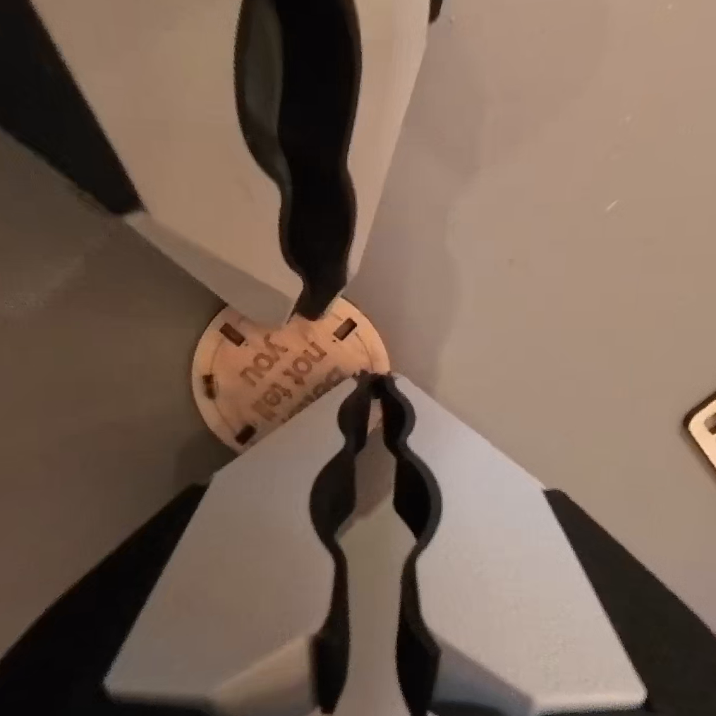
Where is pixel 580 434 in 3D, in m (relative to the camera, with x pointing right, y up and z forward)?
(0.070, -0.026, 0.173)

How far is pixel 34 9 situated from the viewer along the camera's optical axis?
59 mm

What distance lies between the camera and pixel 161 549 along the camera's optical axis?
80 mm

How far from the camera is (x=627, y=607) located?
6.9cm

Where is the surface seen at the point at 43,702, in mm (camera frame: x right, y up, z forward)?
(-35, -39, 59)

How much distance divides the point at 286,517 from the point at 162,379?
82 millimetres

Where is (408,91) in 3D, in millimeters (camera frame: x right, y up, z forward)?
(9, 46, 107)

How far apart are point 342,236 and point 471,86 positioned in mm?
51

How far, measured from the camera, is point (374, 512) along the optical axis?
17.6 centimetres

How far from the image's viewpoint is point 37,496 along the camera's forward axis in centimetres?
16.2

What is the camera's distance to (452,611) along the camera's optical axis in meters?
0.069

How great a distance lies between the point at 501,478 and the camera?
94mm

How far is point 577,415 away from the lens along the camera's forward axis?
171 mm

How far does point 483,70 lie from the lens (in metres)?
0.137
